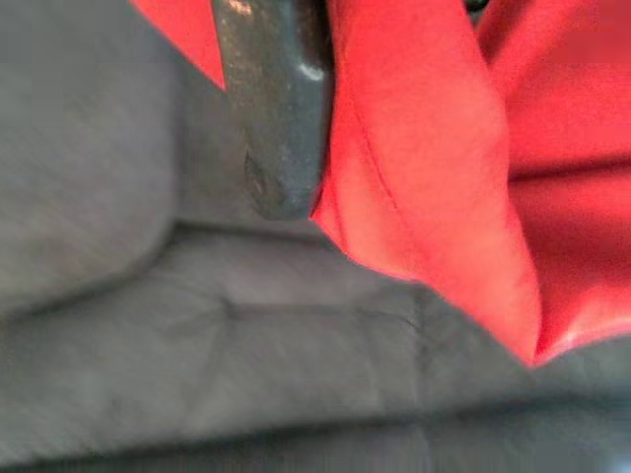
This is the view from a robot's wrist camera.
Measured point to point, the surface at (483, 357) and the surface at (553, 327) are 855 mm apart.
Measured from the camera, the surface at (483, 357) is 829 mm away.
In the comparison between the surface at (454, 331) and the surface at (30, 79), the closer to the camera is the surface at (30, 79).
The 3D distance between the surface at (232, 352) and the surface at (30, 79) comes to 441 mm.
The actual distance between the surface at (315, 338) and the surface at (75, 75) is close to 510 mm.
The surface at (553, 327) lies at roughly 70 mm from the camera.
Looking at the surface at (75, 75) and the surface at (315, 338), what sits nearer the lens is the surface at (75, 75).
